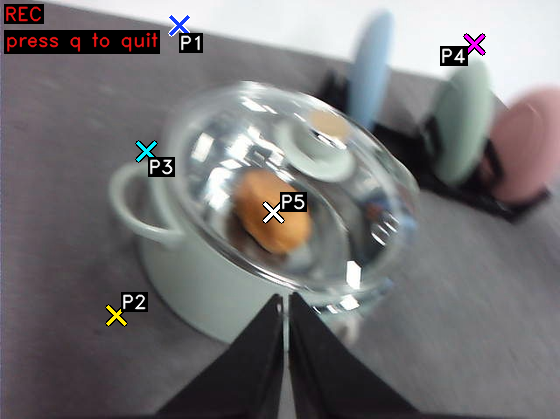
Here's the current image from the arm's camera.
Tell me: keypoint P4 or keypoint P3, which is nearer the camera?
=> That's keypoint P3.
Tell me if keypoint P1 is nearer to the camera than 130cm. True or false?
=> True.
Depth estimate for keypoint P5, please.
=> Looks like 37.6cm.
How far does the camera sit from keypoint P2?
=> Roughly 36.1cm from the viewpoint.
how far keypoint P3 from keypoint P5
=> Estimated: 21.7cm.
